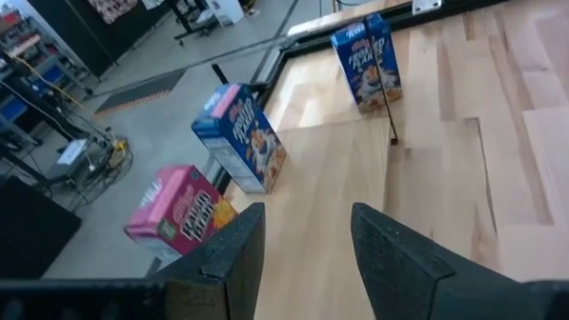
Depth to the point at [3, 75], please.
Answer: I'd say 103.1in.
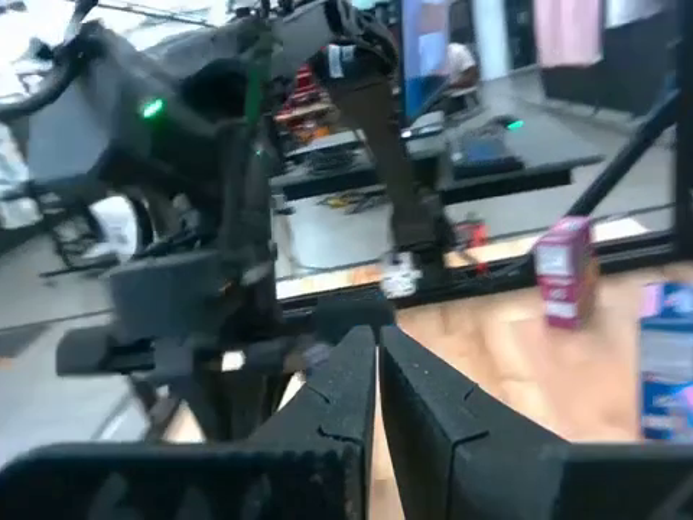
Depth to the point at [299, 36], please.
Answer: I'd say 13.9in.
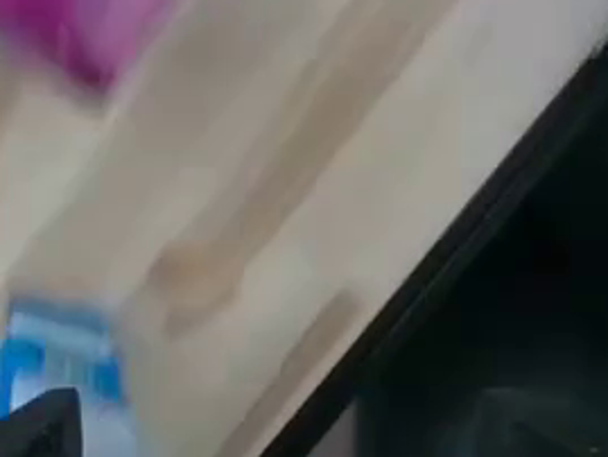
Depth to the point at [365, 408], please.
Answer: I'd say 14.0in.
